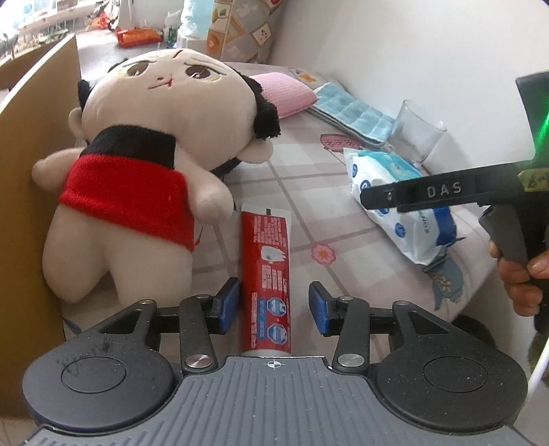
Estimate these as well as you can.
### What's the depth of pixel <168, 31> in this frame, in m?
1.511 meters

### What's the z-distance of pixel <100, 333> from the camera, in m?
0.065 meters

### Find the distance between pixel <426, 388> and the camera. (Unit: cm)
4.7 centimeters

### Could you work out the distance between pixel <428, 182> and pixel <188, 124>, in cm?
15.1 centimeters

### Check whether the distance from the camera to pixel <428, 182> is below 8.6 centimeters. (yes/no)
no

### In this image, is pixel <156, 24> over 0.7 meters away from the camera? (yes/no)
yes

